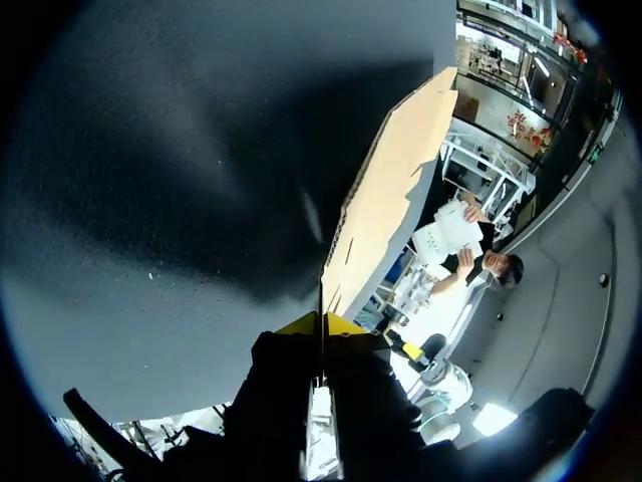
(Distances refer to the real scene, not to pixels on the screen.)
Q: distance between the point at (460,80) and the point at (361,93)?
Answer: 4738 mm
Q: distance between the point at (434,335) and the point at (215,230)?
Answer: 544 mm
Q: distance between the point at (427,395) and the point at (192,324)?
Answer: 5088 mm
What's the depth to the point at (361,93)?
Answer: 115 mm
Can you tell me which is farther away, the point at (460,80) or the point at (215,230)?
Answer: the point at (460,80)
